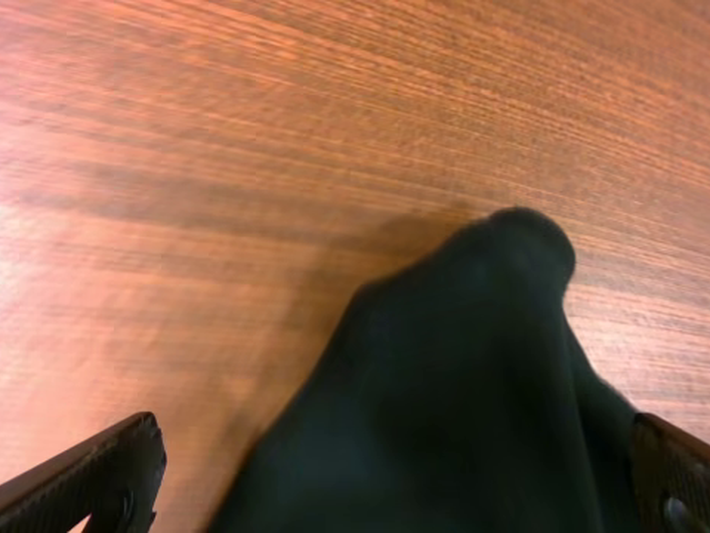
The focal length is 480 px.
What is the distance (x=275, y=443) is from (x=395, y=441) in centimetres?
3.9

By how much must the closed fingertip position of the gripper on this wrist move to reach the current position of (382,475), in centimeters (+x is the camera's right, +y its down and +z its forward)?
(0.1, 3.4, 6.0)

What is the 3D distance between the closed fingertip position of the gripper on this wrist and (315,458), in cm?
6.2

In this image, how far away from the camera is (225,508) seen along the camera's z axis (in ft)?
0.46

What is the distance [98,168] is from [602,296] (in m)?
0.18

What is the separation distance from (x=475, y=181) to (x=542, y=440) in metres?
0.10

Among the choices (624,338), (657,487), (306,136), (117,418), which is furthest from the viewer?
(624,338)

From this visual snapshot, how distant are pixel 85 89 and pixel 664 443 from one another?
0.16 metres

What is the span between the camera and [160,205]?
14.1 centimetres

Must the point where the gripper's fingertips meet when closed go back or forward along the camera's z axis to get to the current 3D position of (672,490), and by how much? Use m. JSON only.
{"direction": "back", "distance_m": 0.019}

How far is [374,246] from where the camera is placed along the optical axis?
0.524ft

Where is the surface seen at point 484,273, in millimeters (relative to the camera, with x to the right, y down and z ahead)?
(46, 2, 165)

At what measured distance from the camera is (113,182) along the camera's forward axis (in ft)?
0.45

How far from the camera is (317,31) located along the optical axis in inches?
6.25

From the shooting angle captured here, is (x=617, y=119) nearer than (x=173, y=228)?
No

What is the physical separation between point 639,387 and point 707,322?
5.2 cm

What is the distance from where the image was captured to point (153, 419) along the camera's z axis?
97 mm

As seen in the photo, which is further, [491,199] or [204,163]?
[491,199]

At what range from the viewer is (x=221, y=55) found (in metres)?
0.15

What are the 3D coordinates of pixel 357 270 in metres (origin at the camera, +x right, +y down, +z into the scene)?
(0.001, 0.001, 0.157)

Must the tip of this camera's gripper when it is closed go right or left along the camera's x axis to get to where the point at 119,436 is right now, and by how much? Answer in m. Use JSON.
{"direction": "left", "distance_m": 0.048}

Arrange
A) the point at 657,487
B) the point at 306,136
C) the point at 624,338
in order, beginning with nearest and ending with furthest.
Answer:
the point at 657,487, the point at 306,136, the point at 624,338

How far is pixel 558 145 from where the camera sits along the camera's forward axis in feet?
0.61

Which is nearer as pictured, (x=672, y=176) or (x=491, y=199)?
(x=491, y=199)

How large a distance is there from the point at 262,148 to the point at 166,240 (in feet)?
0.13

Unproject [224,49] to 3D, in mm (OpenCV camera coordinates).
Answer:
(-39, -66, 150)

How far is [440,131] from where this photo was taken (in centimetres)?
17.0
